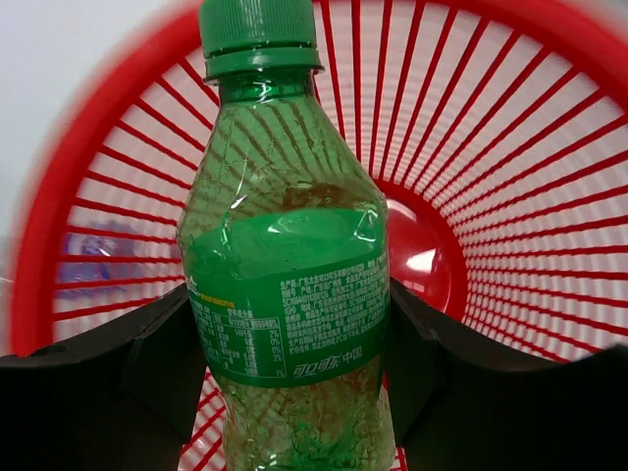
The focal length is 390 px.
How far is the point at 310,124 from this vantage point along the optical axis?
10.2 centimetres

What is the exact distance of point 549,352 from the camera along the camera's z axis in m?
0.237

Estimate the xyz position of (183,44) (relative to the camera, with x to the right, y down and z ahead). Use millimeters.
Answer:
(-55, -82, 160)

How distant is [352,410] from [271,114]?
0.286 ft

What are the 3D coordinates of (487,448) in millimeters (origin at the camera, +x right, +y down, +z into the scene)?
(28, 34, 63)

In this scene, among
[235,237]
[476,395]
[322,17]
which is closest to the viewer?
[476,395]

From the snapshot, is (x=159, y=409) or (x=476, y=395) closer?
(x=476, y=395)

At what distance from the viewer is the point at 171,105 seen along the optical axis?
0.593 feet

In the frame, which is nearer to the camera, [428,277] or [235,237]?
[235,237]

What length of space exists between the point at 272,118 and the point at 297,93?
0.011 m

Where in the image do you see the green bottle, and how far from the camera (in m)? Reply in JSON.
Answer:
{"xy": [284, 285], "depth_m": 0.092}

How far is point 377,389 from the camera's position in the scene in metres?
0.120

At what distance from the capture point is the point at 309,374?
3.99 inches

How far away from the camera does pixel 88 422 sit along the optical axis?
0.211 ft

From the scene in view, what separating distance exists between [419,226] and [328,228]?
0.789ft

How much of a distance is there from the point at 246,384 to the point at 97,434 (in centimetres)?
4.2

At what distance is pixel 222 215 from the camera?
9.5 cm

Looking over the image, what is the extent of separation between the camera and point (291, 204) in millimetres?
94
